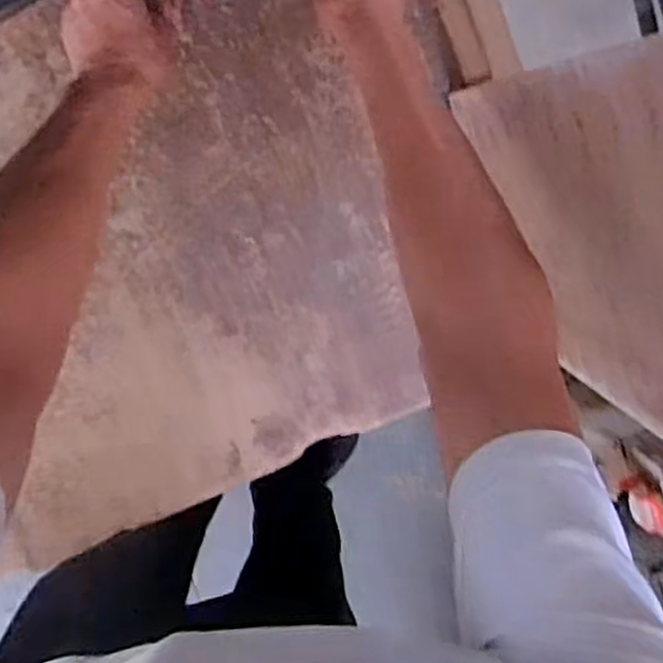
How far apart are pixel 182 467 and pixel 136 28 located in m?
0.39

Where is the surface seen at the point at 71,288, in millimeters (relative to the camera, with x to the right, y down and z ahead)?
(-149, -25, 432)

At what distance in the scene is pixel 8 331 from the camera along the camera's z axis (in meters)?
0.40

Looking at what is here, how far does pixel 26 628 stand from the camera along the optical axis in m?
0.73

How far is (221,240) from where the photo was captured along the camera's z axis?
68.2 cm

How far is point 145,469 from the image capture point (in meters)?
0.72

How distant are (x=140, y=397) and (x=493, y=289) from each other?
0.39m

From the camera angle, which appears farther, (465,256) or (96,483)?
(96,483)

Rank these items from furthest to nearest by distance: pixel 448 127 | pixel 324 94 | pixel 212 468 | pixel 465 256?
pixel 212 468, pixel 324 94, pixel 448 127, pixel 465 256

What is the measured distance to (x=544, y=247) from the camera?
0.57 m

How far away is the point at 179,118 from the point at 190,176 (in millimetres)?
51

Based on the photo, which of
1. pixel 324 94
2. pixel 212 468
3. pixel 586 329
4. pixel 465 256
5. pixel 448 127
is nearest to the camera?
pixel 465 256

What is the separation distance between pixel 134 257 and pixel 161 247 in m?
0.03

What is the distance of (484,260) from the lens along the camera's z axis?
44.3 centimetres

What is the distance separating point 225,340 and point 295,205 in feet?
0.46

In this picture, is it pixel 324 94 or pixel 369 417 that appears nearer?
pixel 324 94

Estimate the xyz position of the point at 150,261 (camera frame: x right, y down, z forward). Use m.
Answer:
(-0.163, -0.064, 0.680)

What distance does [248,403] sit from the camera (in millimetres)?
723

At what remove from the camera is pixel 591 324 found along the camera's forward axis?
0.56 m

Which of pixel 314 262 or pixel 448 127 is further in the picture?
pixel 314 262

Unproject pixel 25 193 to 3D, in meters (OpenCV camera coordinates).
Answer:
(-0.172, -0.078, 0.421)

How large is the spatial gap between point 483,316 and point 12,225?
0.869 ft

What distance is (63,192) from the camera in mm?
434
